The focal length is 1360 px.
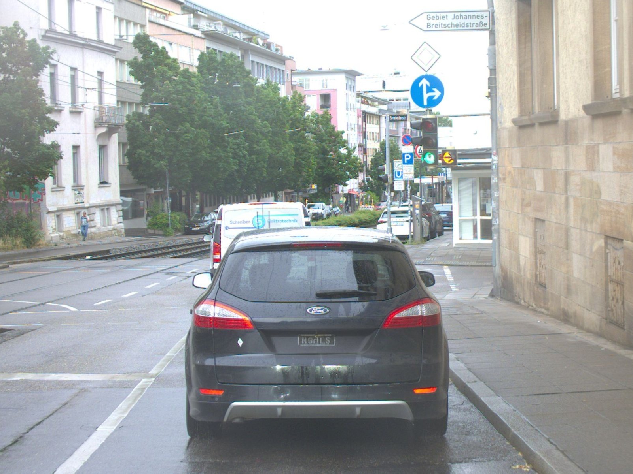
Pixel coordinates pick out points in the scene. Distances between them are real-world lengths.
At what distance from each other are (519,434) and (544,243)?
10.4m

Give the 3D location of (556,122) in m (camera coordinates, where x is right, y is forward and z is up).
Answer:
(3.17, 17.90, 1.51)

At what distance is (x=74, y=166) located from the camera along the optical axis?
239ft

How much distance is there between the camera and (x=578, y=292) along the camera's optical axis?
17.1 m

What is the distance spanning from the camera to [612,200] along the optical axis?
1482 centimetres

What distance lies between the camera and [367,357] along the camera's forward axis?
835cm

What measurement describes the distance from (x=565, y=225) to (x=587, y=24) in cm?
300

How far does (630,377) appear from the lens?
1166 centimetres

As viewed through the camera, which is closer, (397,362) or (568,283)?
(397,362)

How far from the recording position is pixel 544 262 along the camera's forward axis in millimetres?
19543

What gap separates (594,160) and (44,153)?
172 ft

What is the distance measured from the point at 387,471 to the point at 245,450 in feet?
2.96

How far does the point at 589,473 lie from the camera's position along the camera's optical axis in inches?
296

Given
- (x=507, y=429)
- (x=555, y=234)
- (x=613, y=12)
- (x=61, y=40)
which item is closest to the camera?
(x=507, y=429)

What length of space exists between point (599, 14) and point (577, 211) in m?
2.67

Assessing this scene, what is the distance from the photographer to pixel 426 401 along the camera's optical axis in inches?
334

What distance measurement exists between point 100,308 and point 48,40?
1592 inches

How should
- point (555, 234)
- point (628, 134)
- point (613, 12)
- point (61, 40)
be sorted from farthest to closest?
point (61, 40), point (555, 234), point (613, 12), point (628, 134)

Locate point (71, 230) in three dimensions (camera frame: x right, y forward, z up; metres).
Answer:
(-12.99, 71.85, 0.33)

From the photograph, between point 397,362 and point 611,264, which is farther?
point 611,264

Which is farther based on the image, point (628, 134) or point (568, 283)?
point (568, 283)

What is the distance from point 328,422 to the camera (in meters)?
8.40

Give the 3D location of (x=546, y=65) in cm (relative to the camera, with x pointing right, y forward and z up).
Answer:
(338, 1989, 251)
